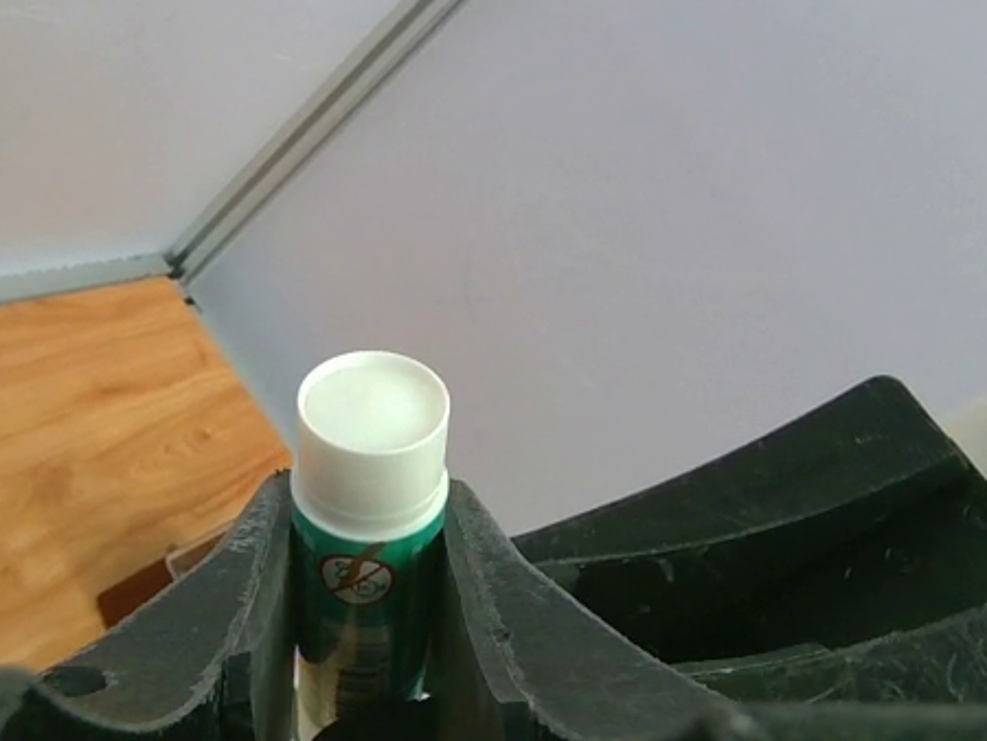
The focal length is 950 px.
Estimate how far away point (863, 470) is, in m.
0.168
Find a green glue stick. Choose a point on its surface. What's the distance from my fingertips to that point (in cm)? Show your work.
Where the fingertips would meet: at (369, 500), depth ≈ 14.9 cm
Green glue stick: at (371, 479), depth ≈ 10.6 cm
Forward = object depth − fingertip depth = 10.6 − 14.9 = -4.3 cm
Right of the fingertips ≈ 0.1 cm
Down from the fingertips ≈ -0.7 cm
Straight-line distance = √(forward² + right² + down²) = √((-4.3)² + 0.1² + (-0.7)²) = 4.4 cm
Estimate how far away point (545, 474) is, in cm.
82.6
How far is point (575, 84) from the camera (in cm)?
74.2
